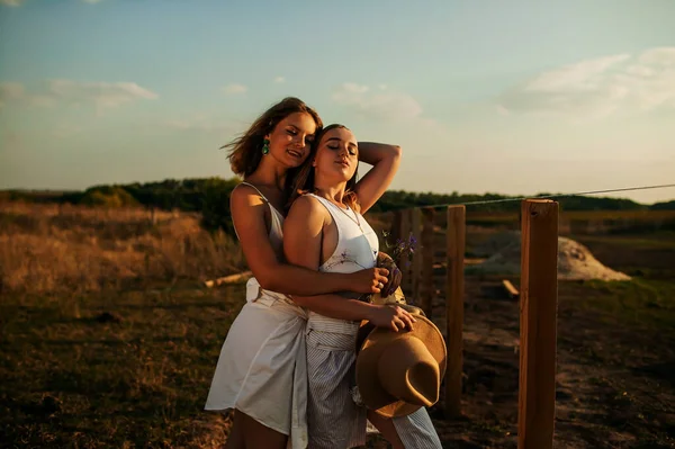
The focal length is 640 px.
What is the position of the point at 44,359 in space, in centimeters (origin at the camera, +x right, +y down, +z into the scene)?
(-319, 147, 698)

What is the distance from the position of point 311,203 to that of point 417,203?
44.7 feet

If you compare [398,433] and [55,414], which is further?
[55,414]

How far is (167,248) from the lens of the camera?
1550 cm

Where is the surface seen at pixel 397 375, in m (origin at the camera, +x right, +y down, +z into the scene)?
(0.22, 0.56, 2.38)

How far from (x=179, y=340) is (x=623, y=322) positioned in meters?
6.37

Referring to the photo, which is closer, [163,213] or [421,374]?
[421,374]

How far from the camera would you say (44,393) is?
5.70 m

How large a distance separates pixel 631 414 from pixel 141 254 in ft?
43.4

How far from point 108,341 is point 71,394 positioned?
2223 millimetres

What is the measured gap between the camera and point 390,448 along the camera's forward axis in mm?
4680

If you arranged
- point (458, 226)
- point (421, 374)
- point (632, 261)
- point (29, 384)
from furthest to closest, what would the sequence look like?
1. point (632, 261)
2. point (29, 384)
3. point (458, 226)
4. point (421, 374)

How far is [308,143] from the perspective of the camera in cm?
292

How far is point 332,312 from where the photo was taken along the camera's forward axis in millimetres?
2527

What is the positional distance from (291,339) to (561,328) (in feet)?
23.9

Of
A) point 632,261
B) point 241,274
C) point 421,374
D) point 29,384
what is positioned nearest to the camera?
point 421,374

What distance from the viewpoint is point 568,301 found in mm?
11570

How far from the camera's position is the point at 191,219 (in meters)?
21.8

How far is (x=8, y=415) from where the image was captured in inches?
201

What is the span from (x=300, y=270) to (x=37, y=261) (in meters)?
12.4

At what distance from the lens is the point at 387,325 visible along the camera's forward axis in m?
2.46

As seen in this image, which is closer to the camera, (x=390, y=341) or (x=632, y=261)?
(x=390, y=341)

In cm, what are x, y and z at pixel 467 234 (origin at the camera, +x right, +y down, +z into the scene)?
(575, 45, 2836)
